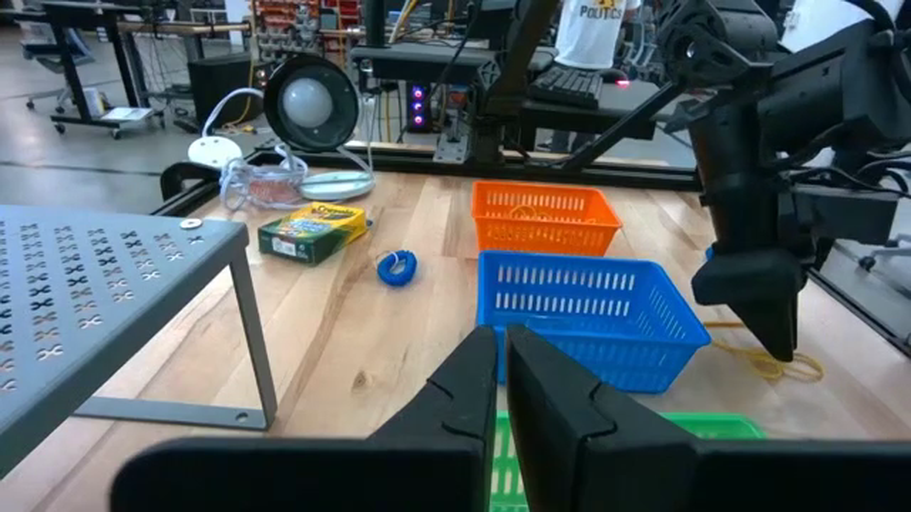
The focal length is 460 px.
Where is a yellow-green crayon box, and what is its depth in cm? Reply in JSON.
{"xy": [320, 228], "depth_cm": 48.6}
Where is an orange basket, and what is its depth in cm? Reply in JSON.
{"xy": [548, 226], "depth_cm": 46.3}
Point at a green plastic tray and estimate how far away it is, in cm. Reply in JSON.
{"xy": [507, 478], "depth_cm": 24.7}
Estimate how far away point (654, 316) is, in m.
0.369
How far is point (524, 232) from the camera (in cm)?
46.6
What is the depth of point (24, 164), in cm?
307.3
